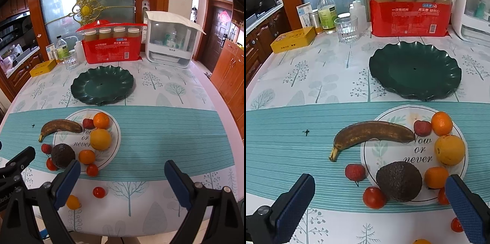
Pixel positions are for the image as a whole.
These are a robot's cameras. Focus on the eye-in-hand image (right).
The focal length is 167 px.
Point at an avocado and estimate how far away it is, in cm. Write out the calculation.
Pixel: (399, 180)
Edge pixels: (382, 193), (418, 169)
Size in the image = √((418 − 382)² + (193 − 169)²) = 43 px
Physical size ≈ 6.2 cm
Depth = focal length × physical size / size in the image = 167 × 6.2 / 43 = 24.1 cm
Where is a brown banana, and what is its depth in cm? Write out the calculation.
Pixel: (373, 132)
Edge pixels: (333, 145), (405, 126)
Size in the image = √((405 − 333)² + (145 − 126)²) = 74 px
Physical size ≈ 13.3 cm
Depth = focal length × physical size / size in the image = 167 × 13.3 / 74 = 30.0 cm
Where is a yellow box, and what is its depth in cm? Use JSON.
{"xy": [292, 40], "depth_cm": 52.1}
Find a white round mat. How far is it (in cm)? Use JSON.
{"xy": [397, 146], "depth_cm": 30.3}
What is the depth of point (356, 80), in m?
0.41
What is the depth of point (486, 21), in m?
0.41
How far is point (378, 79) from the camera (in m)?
0.36
